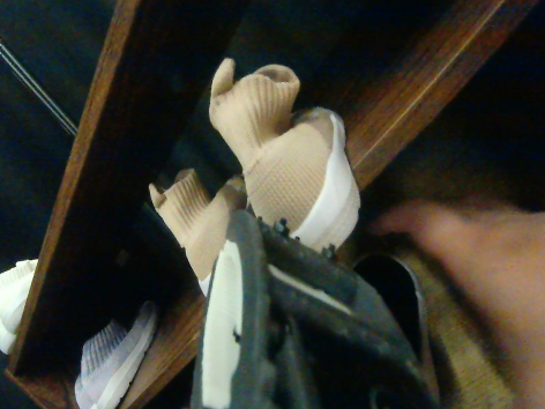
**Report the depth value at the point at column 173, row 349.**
approx. 25.2 cm

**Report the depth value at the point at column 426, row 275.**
approx. 25.8 cm

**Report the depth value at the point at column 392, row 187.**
approx. 32.5 cm

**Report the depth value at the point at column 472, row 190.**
approx. 26.2 cm

